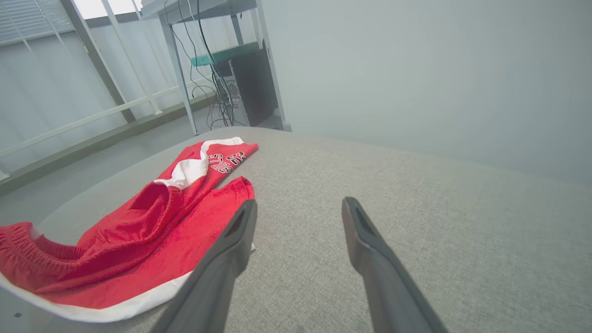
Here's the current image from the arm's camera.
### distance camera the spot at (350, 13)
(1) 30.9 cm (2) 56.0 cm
2

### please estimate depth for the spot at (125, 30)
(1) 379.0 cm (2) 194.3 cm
2

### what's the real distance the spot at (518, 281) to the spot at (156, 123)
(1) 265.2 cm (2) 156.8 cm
1

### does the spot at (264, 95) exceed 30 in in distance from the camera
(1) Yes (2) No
1

